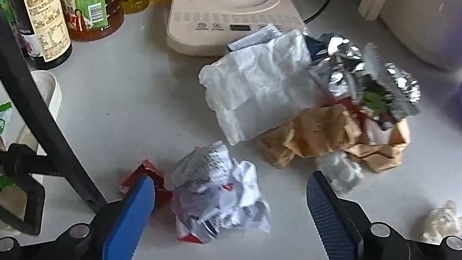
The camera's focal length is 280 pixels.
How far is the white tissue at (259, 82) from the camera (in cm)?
25.0
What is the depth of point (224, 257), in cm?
17.3
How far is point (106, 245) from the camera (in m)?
0.07
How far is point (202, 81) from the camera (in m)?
0.23
